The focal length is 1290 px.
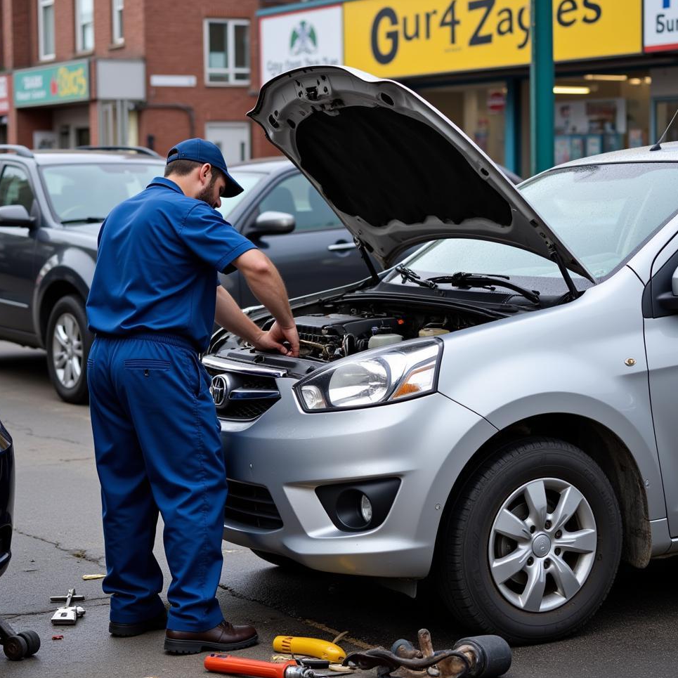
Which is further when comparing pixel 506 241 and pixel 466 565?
pixel 506 241

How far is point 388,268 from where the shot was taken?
20.1ft

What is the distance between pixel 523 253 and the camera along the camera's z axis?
5.41 m

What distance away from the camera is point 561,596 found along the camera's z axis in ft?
14.8

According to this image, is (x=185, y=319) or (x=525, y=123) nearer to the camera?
(x=185, y=319)

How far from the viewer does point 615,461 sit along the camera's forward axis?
471cm

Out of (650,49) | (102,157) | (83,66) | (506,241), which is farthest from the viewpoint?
(83,66)

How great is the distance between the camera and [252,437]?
456cm

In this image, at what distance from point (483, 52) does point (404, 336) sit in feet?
48.8

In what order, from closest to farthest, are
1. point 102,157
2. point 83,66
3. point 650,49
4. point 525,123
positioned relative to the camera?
point 102,157 → point 650,49 → point 525,123 → point 83,66

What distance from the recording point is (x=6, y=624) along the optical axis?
4.51 metres

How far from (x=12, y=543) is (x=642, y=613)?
2924 millimetres

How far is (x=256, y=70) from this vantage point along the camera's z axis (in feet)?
105

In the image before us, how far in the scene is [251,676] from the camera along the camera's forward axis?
4.23m

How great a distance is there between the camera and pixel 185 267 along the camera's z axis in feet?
14.9

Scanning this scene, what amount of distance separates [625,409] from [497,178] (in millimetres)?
930

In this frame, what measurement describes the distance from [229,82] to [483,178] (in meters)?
28.7

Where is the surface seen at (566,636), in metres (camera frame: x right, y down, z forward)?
(0.81, 1.06, 4.59)

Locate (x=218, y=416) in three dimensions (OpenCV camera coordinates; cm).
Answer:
(-46, 29, 488)

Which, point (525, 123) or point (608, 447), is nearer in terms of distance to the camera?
point (608, 447)

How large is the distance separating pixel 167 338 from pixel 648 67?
1503cm

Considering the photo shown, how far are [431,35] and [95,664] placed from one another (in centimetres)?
1708

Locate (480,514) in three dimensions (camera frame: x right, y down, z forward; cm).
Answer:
(47, 58, 430)
